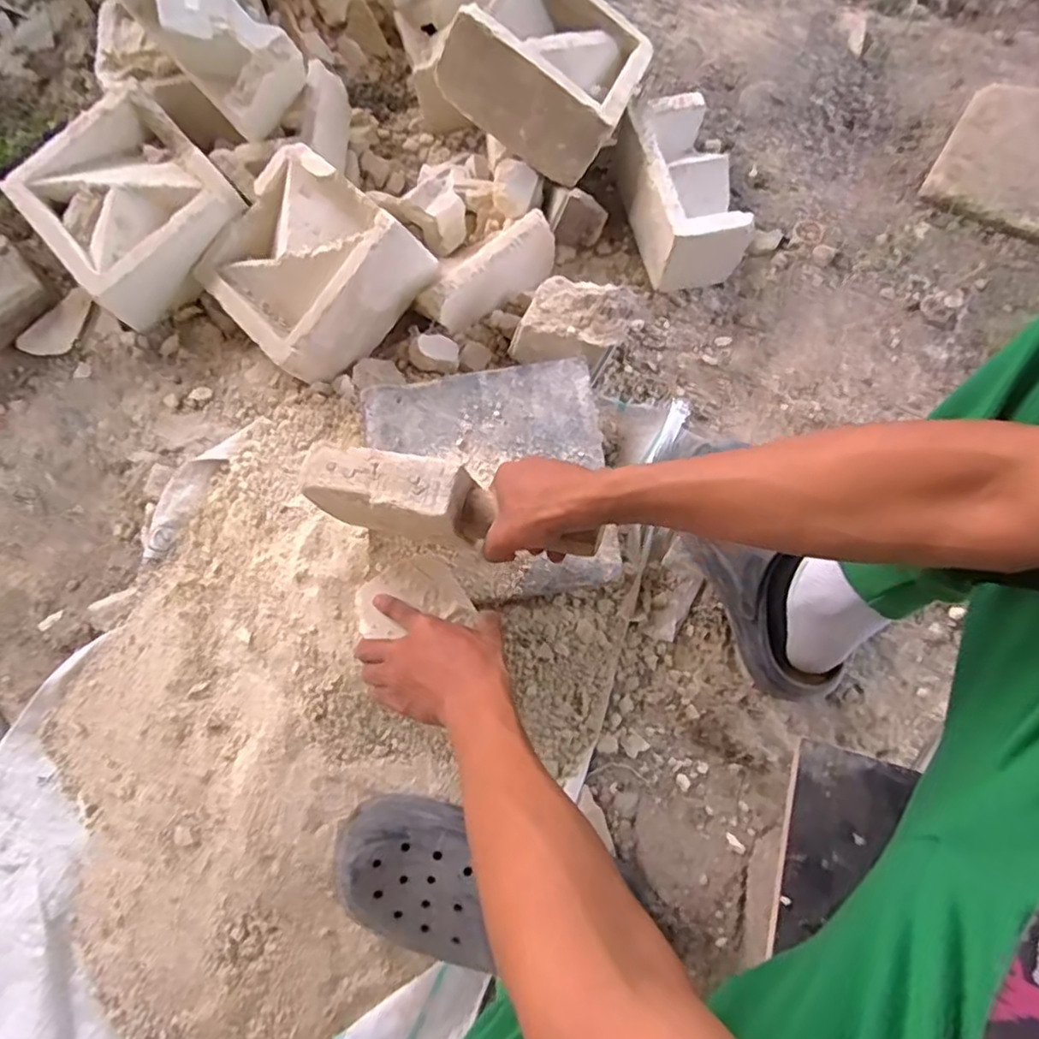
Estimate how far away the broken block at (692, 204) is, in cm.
79.4
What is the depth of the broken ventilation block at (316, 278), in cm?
75.4
